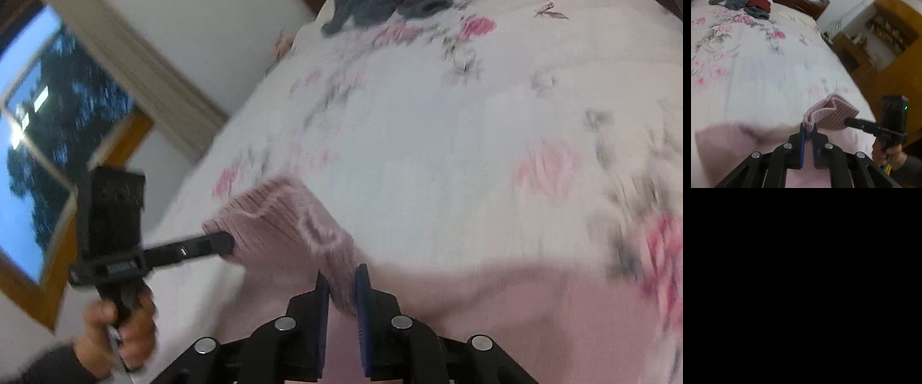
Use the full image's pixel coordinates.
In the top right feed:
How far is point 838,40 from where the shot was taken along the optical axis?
184.2cm

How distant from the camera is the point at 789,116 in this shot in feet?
0.907

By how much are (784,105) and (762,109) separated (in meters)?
0.065

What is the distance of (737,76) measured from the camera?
0.244m

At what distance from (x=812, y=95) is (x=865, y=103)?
55.4 centimetres

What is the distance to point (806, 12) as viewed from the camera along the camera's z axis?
117.3cm

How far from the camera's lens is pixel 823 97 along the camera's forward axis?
40.5cm

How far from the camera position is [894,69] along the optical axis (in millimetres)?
1102

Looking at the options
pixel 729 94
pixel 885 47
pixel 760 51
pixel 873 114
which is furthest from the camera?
pixel 885 47

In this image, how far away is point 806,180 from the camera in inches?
7.08

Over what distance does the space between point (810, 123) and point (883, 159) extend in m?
0.223

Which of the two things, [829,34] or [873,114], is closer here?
[873,114]

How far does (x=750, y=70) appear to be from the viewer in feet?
0.934

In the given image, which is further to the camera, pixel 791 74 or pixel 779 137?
pixel 791 74

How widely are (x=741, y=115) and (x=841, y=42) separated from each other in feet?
6.926

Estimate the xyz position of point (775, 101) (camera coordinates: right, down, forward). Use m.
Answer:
(-0.086, 0.020, 0.279)

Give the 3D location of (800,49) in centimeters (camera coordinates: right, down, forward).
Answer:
(-3.6, -24.8, 54.6)

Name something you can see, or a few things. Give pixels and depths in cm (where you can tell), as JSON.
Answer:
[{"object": "dark wooden headboard", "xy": [800, 0]}, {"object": "bed", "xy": [753, 71], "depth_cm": 29.1}, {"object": "white wall", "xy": [849, 5]}]
